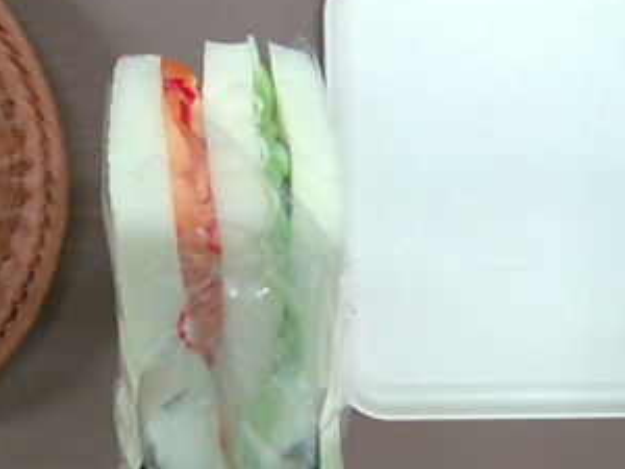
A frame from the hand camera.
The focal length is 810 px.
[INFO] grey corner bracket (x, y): Not in this picture
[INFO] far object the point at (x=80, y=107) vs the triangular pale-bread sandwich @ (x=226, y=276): The point at (x=80, y=107)
